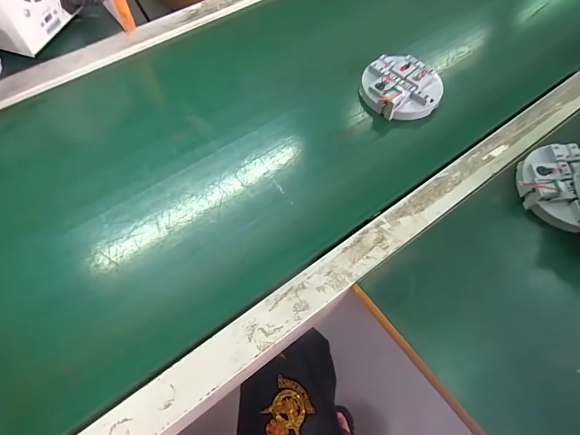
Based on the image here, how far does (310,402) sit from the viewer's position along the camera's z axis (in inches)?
19.34

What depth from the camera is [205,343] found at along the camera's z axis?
12.84 inches

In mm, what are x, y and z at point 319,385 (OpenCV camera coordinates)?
(41, 237, 514)

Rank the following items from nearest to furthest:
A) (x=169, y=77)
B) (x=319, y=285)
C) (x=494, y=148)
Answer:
1. (x=319, y=285)
2. (x=494, y=148)
3. (x=169, y=77)

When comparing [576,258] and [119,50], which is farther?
[119,50]

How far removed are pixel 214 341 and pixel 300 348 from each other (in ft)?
0.748

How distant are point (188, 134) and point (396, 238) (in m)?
0.278

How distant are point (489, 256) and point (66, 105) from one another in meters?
0.620

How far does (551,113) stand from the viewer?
1.516 feet

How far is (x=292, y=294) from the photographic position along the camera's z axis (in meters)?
0.347

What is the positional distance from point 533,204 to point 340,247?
8.46 inches

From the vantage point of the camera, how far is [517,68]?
561 millimetres

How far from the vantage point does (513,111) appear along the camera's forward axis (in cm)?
47.1

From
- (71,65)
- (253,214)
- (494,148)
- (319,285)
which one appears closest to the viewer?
(319,285)

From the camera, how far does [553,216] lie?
1.247 ft

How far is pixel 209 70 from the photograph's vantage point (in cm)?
79.0

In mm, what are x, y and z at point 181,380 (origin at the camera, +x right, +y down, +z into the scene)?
(-92, 139, 310)

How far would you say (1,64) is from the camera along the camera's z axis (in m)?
0.497

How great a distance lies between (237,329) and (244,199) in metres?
0.140

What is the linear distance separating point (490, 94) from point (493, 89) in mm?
14

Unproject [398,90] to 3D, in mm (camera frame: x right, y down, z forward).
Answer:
(135, -158, 452)

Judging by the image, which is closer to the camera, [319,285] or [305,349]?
[319,285]

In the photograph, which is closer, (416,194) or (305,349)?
(416,194)
